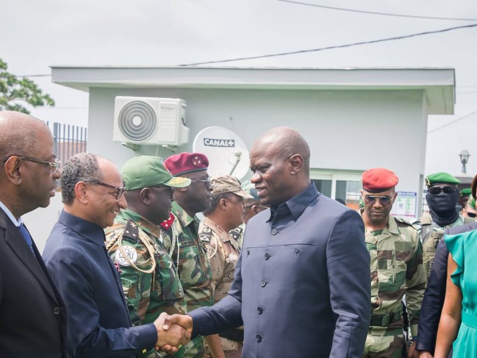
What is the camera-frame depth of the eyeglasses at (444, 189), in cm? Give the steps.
Edge pixels: (427, 191), (457, 189)
Actual size parallel to the image plane ≈ 26.2 cm
Size in the image = √((457 − 427)² + (191 − 189)²) = 30 px
Focal length ≈ 670 px
Depth = focal length × actual size / size in the image = 670 × 26.2 / 30 = 585.1 cm
